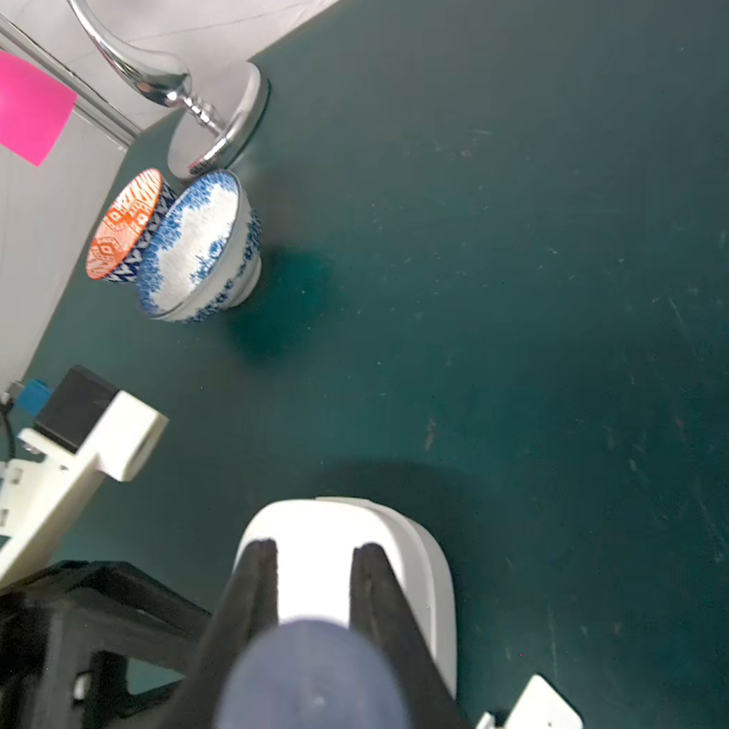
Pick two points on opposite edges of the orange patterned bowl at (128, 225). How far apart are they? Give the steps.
Actual size ≈ 11.3 cm
Edge pixels: (103, 279), (158, 169)
Size in pixels = √((158 - 103)² + (279 - 169)²) = 123 px
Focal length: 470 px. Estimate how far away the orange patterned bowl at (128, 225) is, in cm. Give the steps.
Distance from the camera = focal length × actual size / size in pixels = 470 × 11.3 / 123 = 43.2 cm
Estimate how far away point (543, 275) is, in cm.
22.3
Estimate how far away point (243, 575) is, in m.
0.078
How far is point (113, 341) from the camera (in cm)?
49.3
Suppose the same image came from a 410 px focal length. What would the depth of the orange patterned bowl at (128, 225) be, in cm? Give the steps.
Distance from the camera = focal length × actual size / size in pixels = 410 × 11.3 / 123 = 37.7 cm
